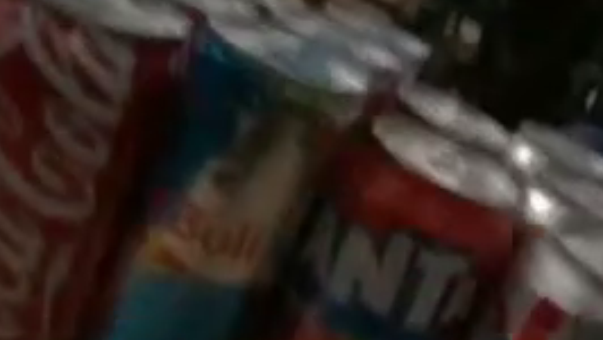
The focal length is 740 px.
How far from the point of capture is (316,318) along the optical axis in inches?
9.74

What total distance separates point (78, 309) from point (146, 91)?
0.271 ft

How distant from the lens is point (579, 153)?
332 millimetres

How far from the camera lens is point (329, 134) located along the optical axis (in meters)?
0.231

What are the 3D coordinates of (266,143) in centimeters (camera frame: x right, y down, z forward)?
(-0.9, -0.7, 22.6)

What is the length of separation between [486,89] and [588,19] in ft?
0.316

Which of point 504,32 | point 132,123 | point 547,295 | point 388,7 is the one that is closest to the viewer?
point 547,295

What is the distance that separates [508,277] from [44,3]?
15.9cm

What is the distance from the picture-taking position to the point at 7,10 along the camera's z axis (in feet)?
0.751

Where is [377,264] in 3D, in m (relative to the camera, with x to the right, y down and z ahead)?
(0.024, 0.030, 0.231)

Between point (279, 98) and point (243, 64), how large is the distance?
0.014 metres

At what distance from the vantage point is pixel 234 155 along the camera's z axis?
0.228 m

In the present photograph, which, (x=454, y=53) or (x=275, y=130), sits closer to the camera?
(x=275, y=130)

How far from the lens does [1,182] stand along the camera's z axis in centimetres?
24.5

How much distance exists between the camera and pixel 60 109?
0.234 m

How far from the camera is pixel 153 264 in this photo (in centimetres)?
24.6

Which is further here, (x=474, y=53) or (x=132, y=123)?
(x=474, y=53)

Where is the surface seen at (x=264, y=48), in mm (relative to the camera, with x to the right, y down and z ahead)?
(-10, -35, 228)

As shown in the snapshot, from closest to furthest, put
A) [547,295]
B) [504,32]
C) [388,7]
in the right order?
[547,295]
[504,32]
[388,7]

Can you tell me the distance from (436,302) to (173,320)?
0.284ft

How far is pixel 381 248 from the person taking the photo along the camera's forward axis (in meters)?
0.229

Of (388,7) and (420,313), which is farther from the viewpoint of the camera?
(388,7)

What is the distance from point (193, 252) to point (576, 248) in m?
0.121
